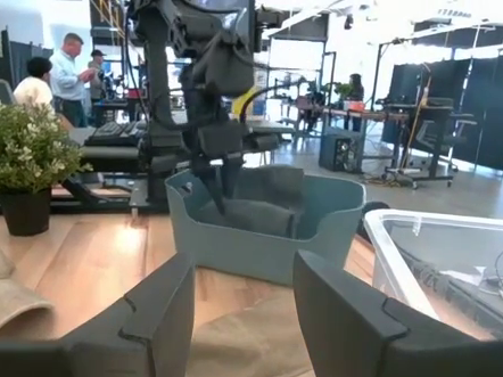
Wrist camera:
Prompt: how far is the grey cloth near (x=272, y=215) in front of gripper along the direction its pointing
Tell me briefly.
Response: Looks like 37.7 centimeters.

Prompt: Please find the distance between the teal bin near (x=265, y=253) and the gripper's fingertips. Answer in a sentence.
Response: That's about 37.7 centimeters.

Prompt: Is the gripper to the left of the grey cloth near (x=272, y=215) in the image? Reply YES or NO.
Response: YES

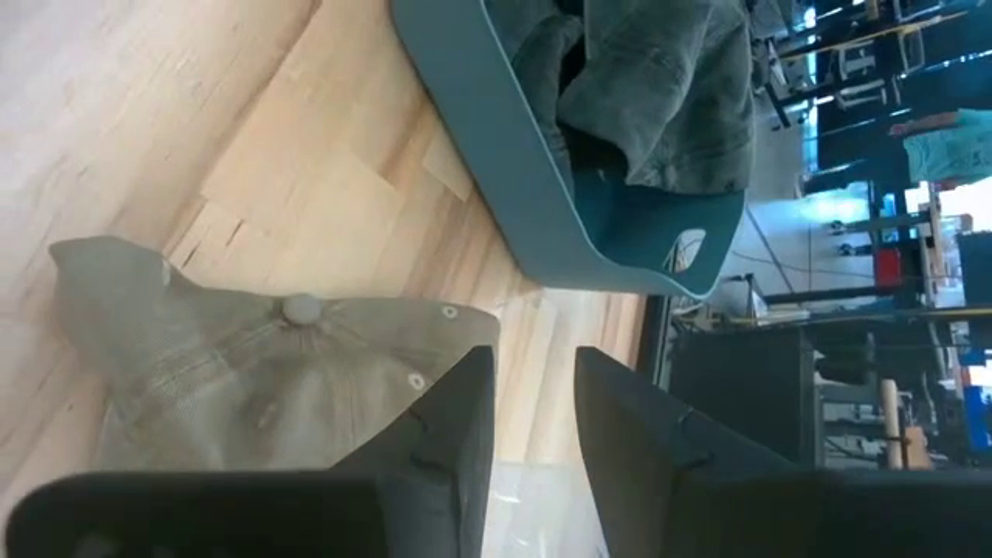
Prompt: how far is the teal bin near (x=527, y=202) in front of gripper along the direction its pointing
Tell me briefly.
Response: Looks like 21.4 centimeters.

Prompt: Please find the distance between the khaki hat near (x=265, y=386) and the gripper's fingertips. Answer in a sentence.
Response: That's about 11.4 centimeters.

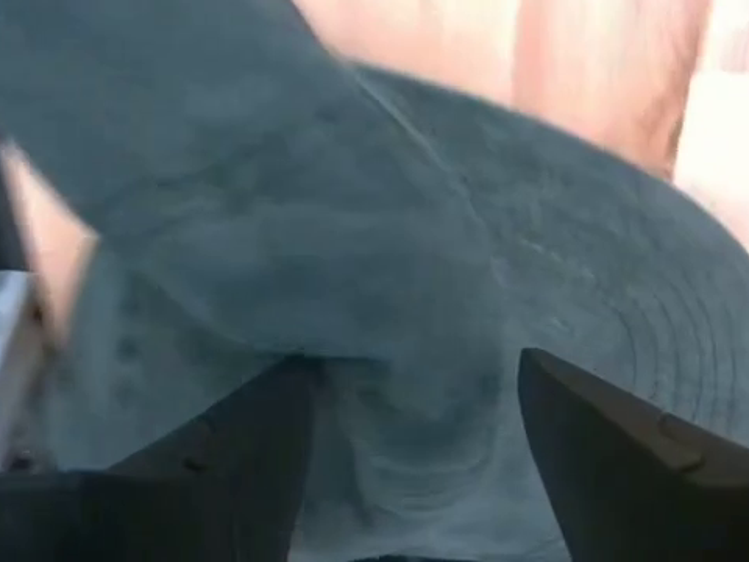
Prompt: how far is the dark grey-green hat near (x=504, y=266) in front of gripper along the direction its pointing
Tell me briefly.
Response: Looks like 3.5 centimeters.

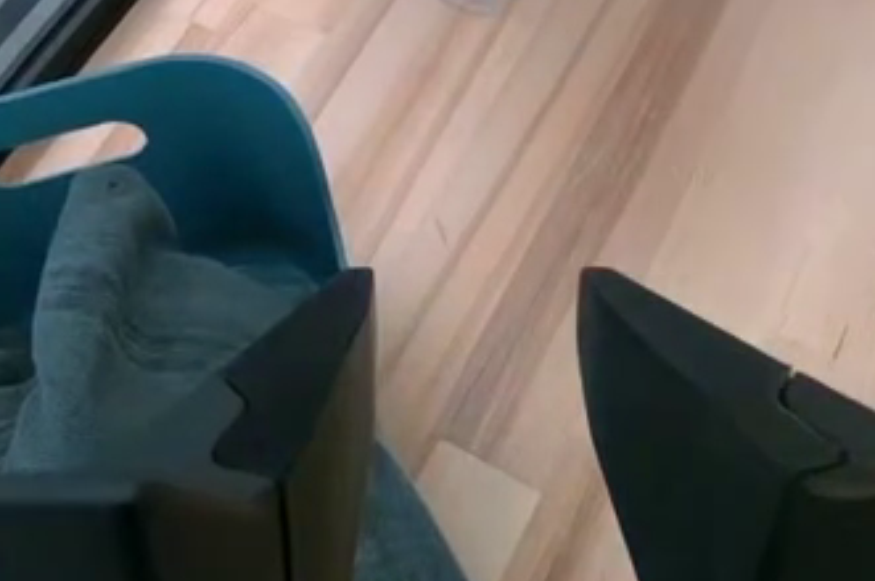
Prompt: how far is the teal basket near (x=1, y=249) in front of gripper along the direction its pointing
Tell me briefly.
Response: Looks like 19.2 centimeters.

